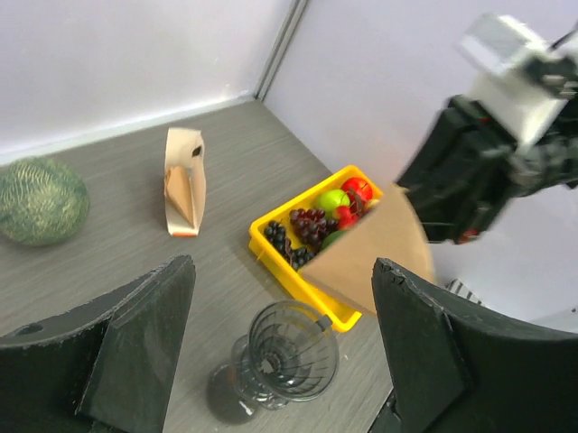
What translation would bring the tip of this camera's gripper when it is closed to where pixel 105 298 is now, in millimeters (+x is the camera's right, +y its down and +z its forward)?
(-47, 3, -54)

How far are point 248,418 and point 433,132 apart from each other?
45.6 cm

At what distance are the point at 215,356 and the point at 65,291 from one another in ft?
0.765

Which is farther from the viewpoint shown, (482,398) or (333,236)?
(333,236)

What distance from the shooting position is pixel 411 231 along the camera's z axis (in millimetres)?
259

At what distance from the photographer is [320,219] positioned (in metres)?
0.723

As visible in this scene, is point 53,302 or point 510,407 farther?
point 53,302

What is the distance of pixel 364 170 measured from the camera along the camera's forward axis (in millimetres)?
906

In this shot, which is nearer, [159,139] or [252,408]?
[252,408]

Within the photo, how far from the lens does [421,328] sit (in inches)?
3.70

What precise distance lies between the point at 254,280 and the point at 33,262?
335 mm

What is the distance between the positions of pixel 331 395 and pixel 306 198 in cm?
37.0

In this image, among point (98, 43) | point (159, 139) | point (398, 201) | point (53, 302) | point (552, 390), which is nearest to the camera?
point (552, 390)

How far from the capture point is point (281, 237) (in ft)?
2.126

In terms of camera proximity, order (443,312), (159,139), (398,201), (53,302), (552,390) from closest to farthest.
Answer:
1. (552,390)
2. (443,312)
3. (398,201)
4. (53,302)
5. (159,139)

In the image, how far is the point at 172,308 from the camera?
11.9 cm

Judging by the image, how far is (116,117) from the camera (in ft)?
2.326

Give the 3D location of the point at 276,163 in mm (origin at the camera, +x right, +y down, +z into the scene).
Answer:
(-31, -132, 856)

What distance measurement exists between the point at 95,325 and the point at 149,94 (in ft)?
2.461

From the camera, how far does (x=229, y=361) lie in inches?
21.16

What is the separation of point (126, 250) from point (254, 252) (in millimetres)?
218

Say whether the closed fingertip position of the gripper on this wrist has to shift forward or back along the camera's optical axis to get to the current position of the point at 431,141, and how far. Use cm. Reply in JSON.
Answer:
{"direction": "forward", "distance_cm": 10.5}

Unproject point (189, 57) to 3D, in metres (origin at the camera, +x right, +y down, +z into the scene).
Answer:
(-0.208, -0.333, 0.728)

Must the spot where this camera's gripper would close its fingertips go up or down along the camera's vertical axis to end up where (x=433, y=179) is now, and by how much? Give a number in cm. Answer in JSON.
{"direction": "up", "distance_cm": 4.6}

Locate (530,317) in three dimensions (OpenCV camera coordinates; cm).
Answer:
(55.2, 22.7, 80.4)

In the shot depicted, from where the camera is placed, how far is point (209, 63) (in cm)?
78.6

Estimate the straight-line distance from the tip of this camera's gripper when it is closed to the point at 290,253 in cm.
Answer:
50.3
